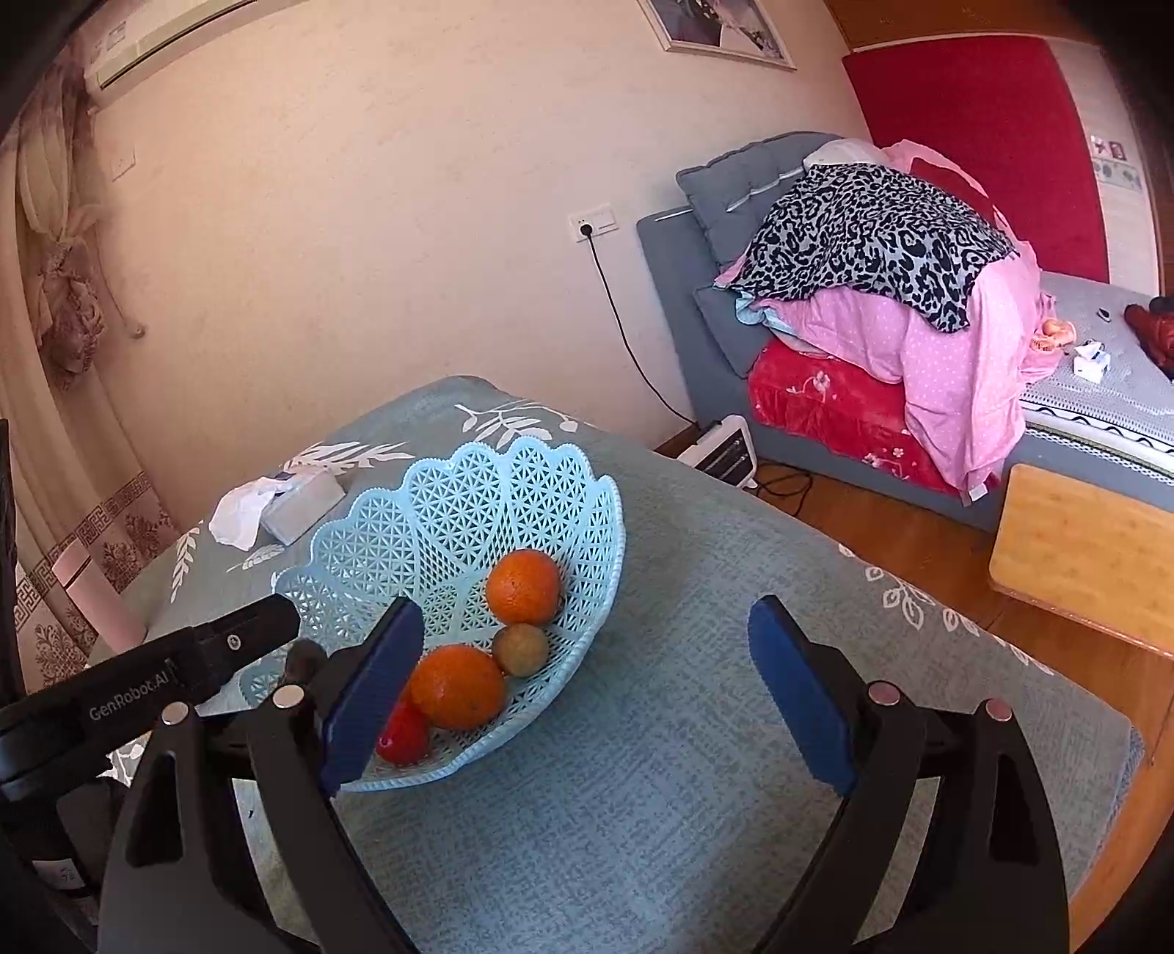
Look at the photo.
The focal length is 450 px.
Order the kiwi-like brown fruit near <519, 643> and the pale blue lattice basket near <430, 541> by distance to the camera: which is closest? kiwi-like brown fruit
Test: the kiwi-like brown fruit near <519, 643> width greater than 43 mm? no
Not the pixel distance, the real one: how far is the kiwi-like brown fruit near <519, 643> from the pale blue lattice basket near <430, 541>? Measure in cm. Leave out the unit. 12.7
